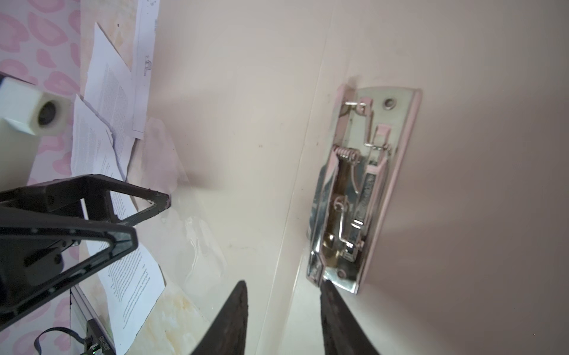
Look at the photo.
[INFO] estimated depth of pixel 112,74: 34.3 centimetres
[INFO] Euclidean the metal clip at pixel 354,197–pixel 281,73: 9.0 centimetres
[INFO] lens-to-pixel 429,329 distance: 9.2 centimetres
